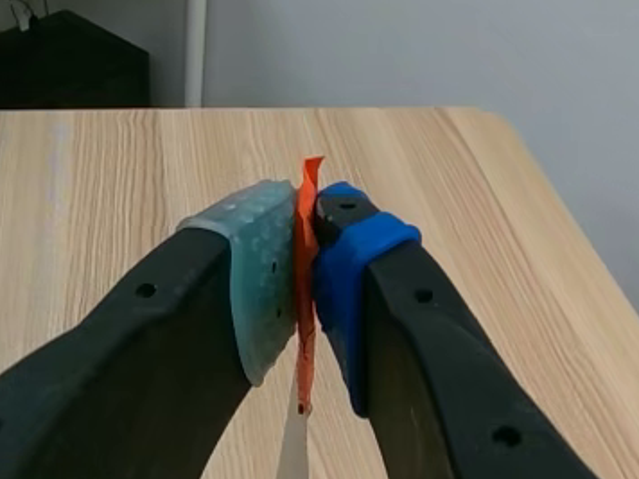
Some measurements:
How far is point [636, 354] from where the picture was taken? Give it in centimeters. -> about 58.1 cm
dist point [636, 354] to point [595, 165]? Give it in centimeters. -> about 48.1 cm
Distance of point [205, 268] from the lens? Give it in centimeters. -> about 9.4 cm
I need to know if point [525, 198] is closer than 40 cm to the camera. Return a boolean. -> false
